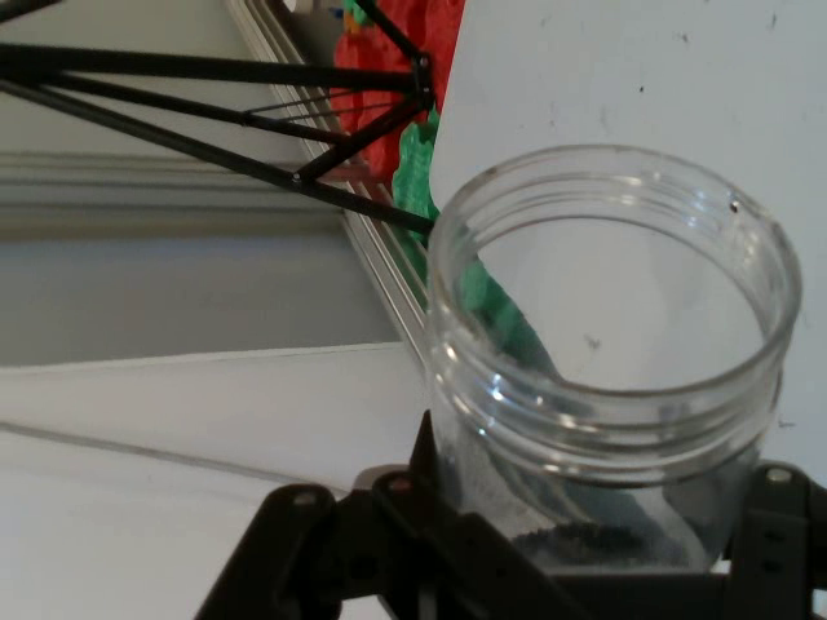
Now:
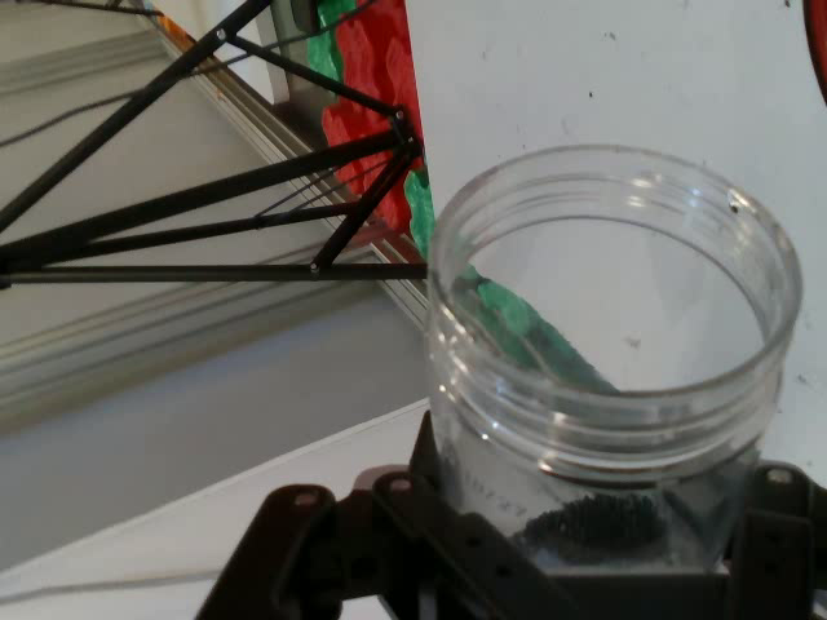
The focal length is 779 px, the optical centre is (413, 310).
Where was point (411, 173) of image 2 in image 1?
[413, 125]
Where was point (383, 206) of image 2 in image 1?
[371, 149]
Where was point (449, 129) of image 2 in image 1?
[477, 86]
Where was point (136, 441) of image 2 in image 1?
[51, 293]
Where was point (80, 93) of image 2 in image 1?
out of view
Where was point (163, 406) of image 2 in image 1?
[89, 268]
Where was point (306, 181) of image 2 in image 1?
[296, 96]
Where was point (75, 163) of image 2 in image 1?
out of view
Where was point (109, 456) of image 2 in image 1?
[19, 299]
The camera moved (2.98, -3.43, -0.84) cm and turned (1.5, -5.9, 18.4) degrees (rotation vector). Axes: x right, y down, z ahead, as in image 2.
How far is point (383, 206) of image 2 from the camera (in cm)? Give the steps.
Same point in image 1: (371, 149)
Lens distortion: small
Corrected for the turn = (371, 149) rotated by (-1.5, 5.9, -18.4) degrees = (405, 179)
Shift in y = 179 − 206 = -27 px
Pixels from centre = 179 − 310 = -131 px
Depth = (focal length × move down − pixels from centre × move ahead) / shift = (779 × (-3.43) − (-131) × (-0.84)) / (-27) = (-2671.97 − 110.04) / (-27) = -2782.01 / (-27) = 103.0 cm
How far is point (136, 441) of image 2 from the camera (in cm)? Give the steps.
Same point in image 1: (51, 293)
Lens distortion: small
Corrected for the turn = (51, 293) rotated by (-1.5, 5.9, -18.4) degrees = (158, 412)
Shift in y = 412 − 441 = -29 px
Pixels from centre = 412 − 310 = 102 px
Depth = (focal length × move down − pixels from centre × move ahead) / shift = (779 × (-3.43) − 102 × (-0.84)) / (-29) = (-2671.97 − (-85.68)) / (-29) = -2586.29 / (-29) = 89.2 cm
